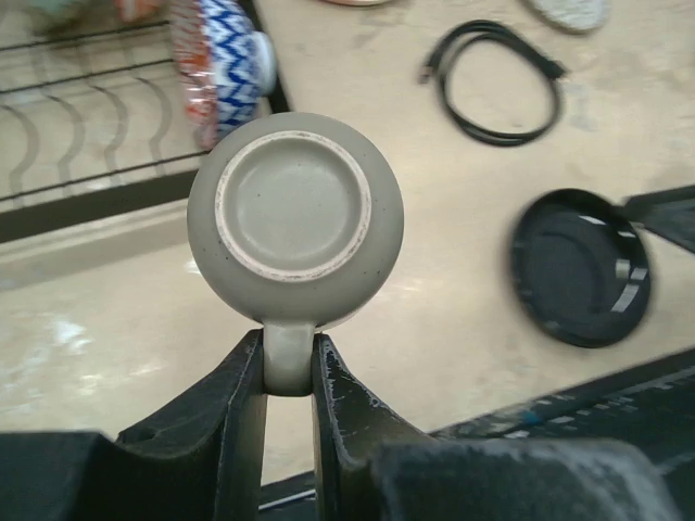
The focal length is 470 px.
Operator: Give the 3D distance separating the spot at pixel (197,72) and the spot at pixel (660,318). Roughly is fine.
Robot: Just about 49cm.
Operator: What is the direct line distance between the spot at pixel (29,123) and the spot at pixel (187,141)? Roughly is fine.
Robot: Close to 13cm.
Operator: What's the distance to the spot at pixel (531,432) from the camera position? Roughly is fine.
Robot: Estimated at 41cm.
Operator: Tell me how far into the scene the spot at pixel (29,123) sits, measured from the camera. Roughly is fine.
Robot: Looks like 37cm.
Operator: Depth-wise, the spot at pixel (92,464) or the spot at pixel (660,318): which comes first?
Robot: Should be the spot at pixel (92,464).
